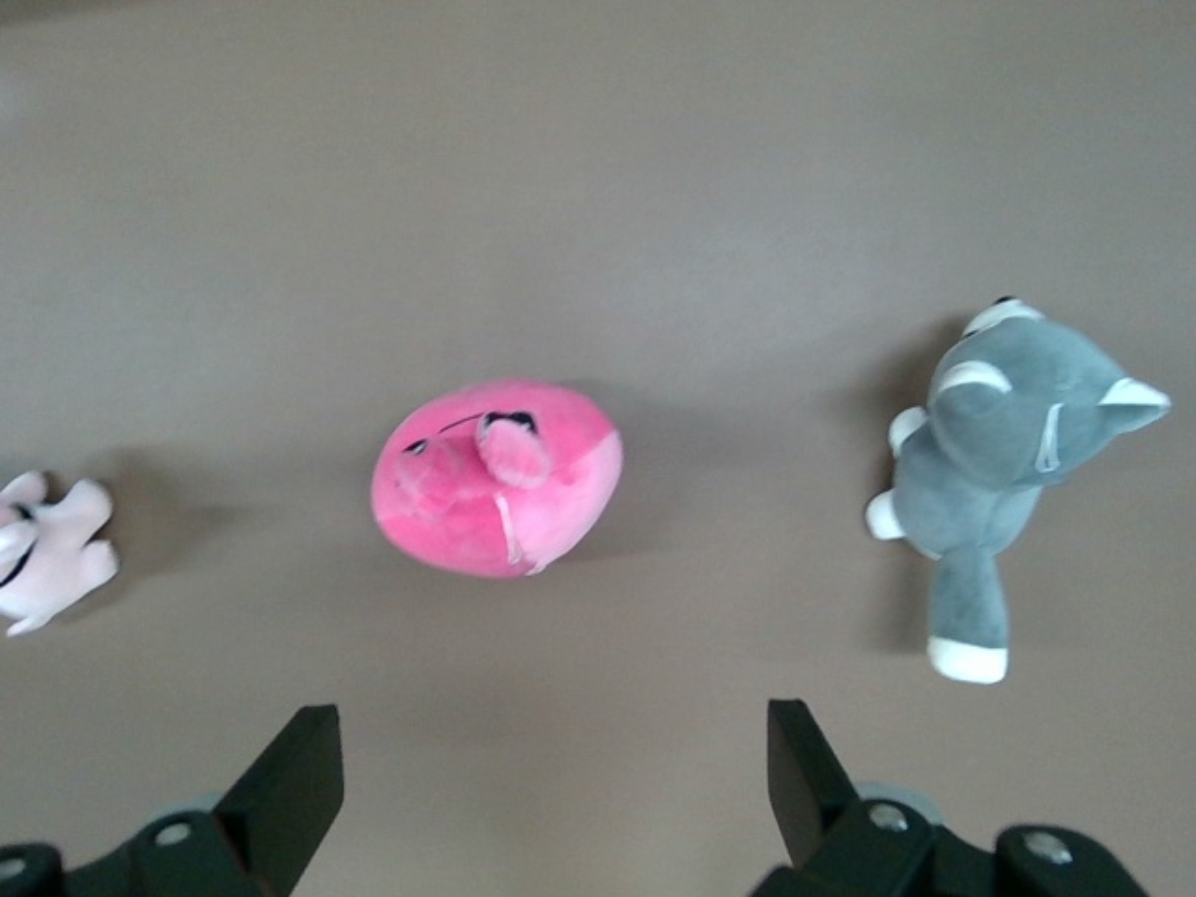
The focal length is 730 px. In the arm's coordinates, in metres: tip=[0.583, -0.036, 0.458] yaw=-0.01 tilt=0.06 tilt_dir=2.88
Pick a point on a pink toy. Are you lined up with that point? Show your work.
Pink toy: at (496, 477)
Going straight down, the gripper lands at: (615, 479)
Gap right in the picture: about -0.071 m
Gap up in the picture: about 0.014 m
Picture right, in the arm's axes = (cos(yaw), sin(yaw)) = (cos(-0.01), sin(-0.01)) = (1.000, -0.010)
Picture up, in the arm's axes = (-sin(yaw), cos(yaw)) = (0.010, 1.000)
Move = gap right * picture right + gap up * picture up = -0.071 * (1.000, -0.010) + 0.014 * (0.010, 1.000) = (-0.071, 0.015) m
Target = tip + move = (0.583, -0.036) + (-0.071, 0.015) = (0.512, -0.021) m
Length of the move = sqrt((-0.071)^2 + 0.015^2) = 0.073 m
Lined up (within 0.02 m)? 0.073 >= 0.02, so no
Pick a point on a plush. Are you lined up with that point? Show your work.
Plush: at (1028, 400)
Going straight down, the gripper lands at: (615, 479)
Gap right in the picture: about 0.265 m
Gap up in the picture: about 0.058 m
Picture right, in the arm's axes = (cos(yaw), sin(yaw)) = (cos(-0.01), sin(-0.01)) = (1.000, -0.010)
Picture up, in the arm's axes = (-sin(yaw), cos(yaw)) = (0.010, 1.000)
Move = gap right * picture right + gap up * picture up = 0.265 * (1.000, -0.010) + 0.058 * (0.010, 1.000) = (0.266, 0.055) m
Target = tip + move = (0.583, -0.036) + (0.266, 0.055) = (0.849, 0.019) m
Length of the move = sqrt(0.266^2 + 0.055^2) = 0.272 m
Lined up (within 0.02 m)? 0.272 >= 0.02, so no
